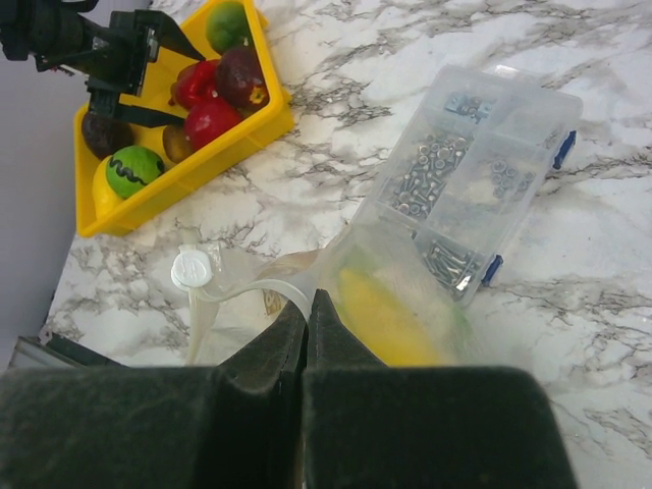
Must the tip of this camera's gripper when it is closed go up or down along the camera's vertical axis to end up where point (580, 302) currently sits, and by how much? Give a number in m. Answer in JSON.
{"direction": "down", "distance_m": 0.026}

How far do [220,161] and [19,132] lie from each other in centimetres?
40.0

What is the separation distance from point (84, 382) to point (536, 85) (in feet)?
1.470

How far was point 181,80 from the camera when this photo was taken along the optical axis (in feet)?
1.769

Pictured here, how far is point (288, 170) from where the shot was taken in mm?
504

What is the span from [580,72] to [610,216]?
5.63 inches

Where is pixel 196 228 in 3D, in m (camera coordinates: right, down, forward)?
(-0.185, -0.025, 0.556)

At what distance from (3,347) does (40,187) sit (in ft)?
0.924

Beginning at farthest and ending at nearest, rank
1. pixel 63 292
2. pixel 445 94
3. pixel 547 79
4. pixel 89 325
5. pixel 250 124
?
1. pixel 63 292
2. pixel 89 325
3. pixel 250 124
4. pixel 445 94
5. pixel 547 79

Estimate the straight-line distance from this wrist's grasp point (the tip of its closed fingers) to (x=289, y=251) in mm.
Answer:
328

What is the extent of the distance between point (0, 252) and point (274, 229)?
50.4 centimetres

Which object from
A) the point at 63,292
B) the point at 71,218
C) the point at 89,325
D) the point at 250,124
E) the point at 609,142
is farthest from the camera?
the point at 71,218

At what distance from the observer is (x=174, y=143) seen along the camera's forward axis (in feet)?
1.817

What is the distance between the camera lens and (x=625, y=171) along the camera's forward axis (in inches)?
13.19

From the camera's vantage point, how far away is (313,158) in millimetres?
491

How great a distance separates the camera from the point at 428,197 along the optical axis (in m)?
0.404

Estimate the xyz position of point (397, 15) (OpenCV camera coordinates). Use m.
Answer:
(0.084, -0.282, 0.484)

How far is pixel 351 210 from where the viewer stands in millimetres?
448

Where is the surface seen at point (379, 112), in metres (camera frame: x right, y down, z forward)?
(0.059, -0.155, 0.463)

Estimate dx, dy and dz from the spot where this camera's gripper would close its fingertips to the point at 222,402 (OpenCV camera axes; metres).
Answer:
(-0.005, -0.004, -0.109)

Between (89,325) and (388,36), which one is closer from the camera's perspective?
(388,36)

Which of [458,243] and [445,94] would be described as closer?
[458,243]

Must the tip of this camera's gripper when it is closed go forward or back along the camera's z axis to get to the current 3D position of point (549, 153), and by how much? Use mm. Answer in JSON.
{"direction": "forward", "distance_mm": 179}

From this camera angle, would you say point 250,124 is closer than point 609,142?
No

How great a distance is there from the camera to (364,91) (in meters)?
0.480

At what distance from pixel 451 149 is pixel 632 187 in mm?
157

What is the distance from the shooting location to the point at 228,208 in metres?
0.537
